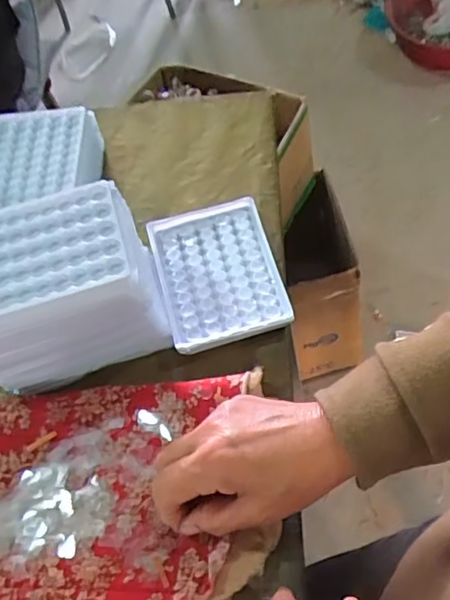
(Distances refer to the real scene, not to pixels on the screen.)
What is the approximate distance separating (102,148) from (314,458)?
0.39m

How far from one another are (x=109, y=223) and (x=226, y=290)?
4.12 inches

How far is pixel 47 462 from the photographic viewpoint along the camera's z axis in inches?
15.42

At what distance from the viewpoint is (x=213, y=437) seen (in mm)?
309

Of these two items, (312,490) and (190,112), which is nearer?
(312,490)

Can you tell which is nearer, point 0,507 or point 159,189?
point 0,507

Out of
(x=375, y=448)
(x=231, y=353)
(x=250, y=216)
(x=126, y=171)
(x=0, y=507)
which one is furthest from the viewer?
(x=126, y=171)

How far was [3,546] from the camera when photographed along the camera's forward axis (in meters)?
0.36

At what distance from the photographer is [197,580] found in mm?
326

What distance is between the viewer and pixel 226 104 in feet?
1.94

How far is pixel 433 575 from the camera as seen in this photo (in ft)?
1.34

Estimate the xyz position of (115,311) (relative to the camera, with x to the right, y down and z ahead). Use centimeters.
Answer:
(-7.0, 1.1, 38.3)

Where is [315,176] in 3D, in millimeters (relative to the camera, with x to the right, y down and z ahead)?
(172, -220, 1055)

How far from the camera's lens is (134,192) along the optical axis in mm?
539

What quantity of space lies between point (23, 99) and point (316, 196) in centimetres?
51.1

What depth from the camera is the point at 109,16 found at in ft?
6.55

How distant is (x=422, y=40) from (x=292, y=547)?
164.9 centimetres

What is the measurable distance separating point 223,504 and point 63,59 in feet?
6.03

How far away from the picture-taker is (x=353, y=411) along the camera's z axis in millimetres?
303

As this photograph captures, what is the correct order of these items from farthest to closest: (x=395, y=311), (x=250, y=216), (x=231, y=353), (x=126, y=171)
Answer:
(x=395, y=311)
(x=126, y=171)
(x=250, y=216)
(x=231, y=353)

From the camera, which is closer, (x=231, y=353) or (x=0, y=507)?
(x=0, y=507)

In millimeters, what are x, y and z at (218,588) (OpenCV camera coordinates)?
(-6, 180, 319)

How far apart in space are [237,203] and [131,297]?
0.16m
